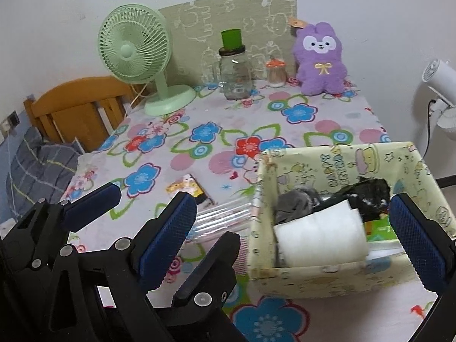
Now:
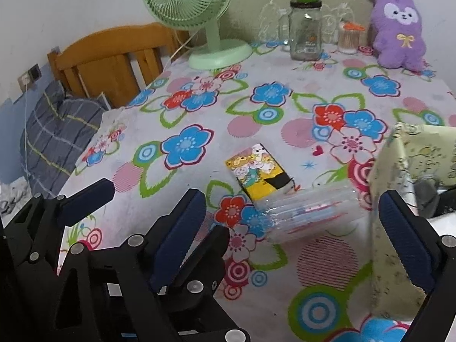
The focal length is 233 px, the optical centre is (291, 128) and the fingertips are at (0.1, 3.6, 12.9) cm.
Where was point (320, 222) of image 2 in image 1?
[227, 227]
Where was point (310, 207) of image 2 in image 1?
[219, 216]
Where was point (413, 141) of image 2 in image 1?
[281, 162]
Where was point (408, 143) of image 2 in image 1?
[276, 164]
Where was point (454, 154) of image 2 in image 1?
[325, 167]
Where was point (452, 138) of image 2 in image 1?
[316, 155]
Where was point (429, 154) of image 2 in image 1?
[301, 170]
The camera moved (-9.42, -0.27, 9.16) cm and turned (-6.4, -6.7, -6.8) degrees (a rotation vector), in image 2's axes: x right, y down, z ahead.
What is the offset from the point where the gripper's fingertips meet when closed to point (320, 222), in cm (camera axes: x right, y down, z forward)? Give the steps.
In image 1: (227, 227)
Lens distortion: too large to triangulate
Depth by eye: about 21.3 cm
Right of the camera: about 2.8 cm
Down from the camera: about 9.1 cm
From the fingertips = (right, down, depth) - fingertips = (2.8, 9.1, 21.3) - (0.1, 3.6, 12.9) = (2.7, 5.5, 8.4) cm
If I closed now, would that point be between the fingertips? no
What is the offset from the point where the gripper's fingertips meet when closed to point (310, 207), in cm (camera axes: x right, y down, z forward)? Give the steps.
In image 1: (219, 216)
Lens distortion: too large to triangulate
Depth by eye: about 21.5 cm
Right of the camera: about 1.7 cm
Down from the camera: about 7.6 cm
From the fingertips = (right, down, depth) - fingertips = (1.7, 7.6, 21.5) - (0.1, 3.6, 12.9) = (1.6, 4.0, 8.6) cm
If I closed now, would that point be between the fingertips? no
